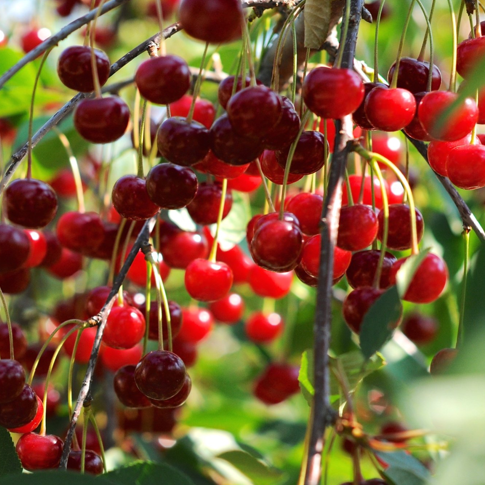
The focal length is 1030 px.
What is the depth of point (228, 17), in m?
0.303
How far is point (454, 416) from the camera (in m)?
0.232
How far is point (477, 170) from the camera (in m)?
0.356
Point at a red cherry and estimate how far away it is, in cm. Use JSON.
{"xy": [328, 89], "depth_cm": 32.1}
